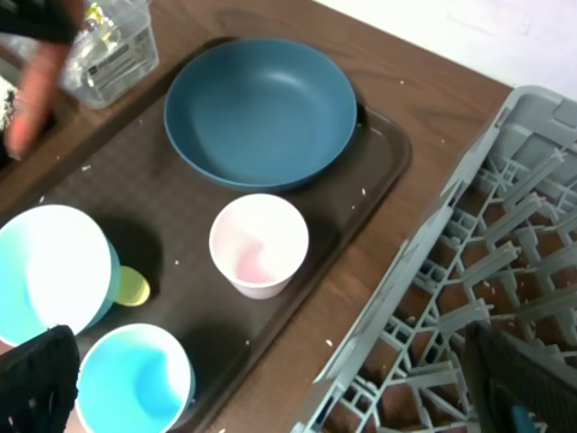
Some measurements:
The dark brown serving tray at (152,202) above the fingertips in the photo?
Yes.

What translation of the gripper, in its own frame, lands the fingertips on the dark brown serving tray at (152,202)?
Left by 118 mm, down by 89 mm and forward by 308 mm.

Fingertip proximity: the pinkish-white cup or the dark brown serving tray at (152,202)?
The pinkish-white cup.

